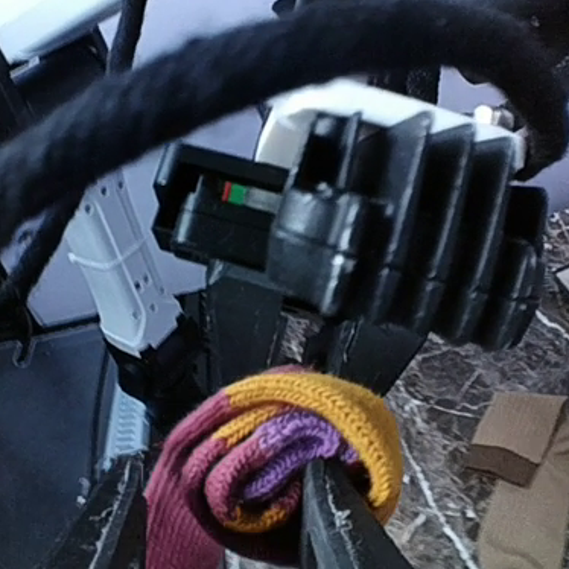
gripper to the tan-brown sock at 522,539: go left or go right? right
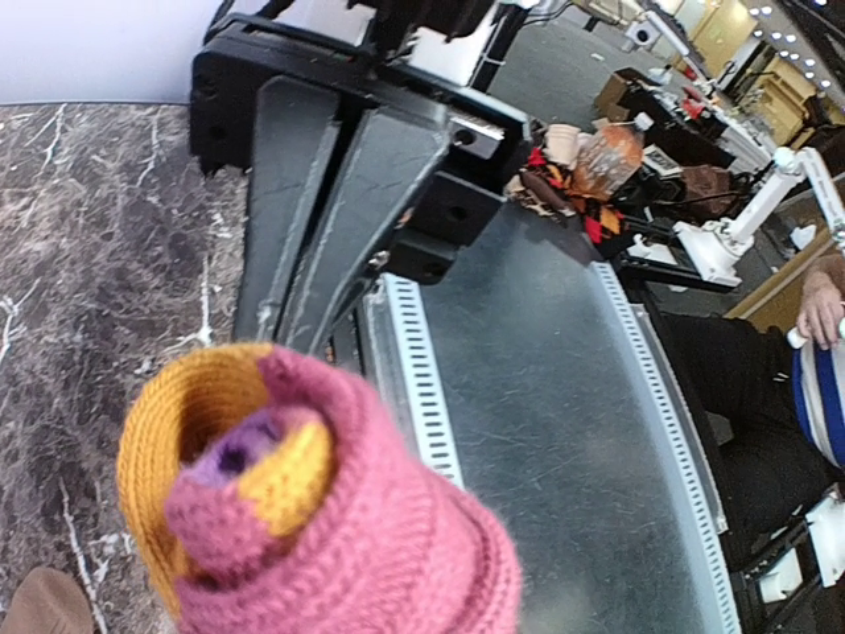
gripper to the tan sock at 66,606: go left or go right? left
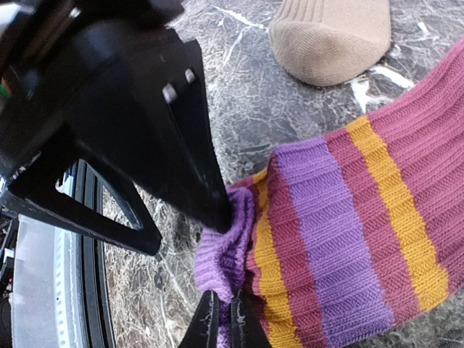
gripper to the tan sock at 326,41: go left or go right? right
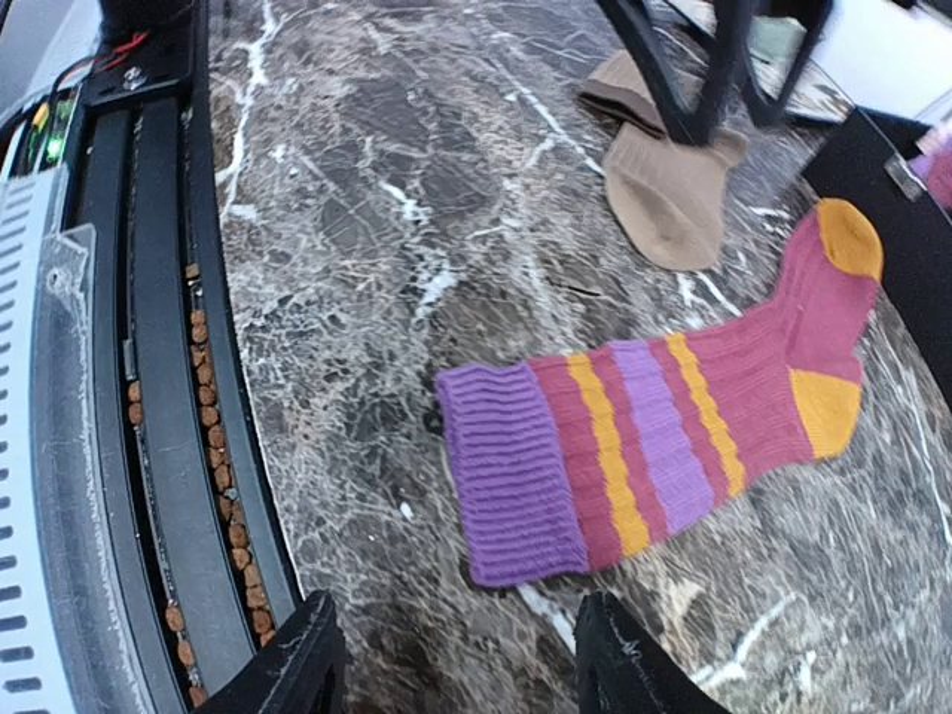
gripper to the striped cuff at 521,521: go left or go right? right
